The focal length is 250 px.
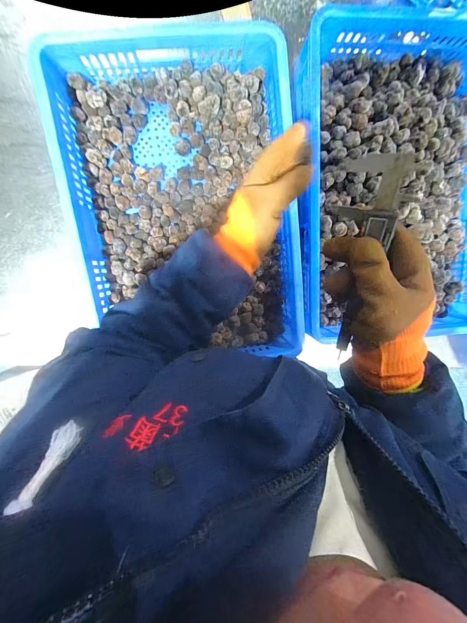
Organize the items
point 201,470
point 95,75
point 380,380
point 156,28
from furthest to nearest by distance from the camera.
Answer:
1. point 95,75
2. point 156,28
3. point 380,380
4. point 201,470

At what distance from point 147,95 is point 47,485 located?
61.1 centimetres

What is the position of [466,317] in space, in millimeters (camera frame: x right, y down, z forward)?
(539, 13, 574)

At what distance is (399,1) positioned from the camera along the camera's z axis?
1.679 feet

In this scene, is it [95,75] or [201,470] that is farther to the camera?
[95,75]

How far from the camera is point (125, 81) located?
456 millimetres

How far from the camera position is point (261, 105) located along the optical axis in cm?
46.7

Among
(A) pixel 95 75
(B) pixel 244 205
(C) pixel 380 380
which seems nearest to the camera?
(C) pixel 380 380

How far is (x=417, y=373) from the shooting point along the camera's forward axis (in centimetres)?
25.1

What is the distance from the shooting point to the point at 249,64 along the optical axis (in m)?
0.46

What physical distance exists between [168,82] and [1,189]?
38.4cm

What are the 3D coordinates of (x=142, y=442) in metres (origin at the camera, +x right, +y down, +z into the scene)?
(-0.054, 0.078, 0.147)

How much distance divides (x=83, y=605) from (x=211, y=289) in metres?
0.26

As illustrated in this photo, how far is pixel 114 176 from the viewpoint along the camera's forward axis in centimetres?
49.0

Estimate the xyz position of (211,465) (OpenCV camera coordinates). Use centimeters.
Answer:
(-1.2, 8.1, 13.0)

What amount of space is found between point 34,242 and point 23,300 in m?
0.13

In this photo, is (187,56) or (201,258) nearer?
(201,258)

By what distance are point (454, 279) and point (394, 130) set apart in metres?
0.37

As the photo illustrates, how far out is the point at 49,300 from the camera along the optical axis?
0.58 meters

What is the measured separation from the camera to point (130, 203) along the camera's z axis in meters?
0.50

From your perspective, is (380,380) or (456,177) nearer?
(380,380)

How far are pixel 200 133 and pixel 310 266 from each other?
1.110ft

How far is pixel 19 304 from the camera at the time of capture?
54.7 cm
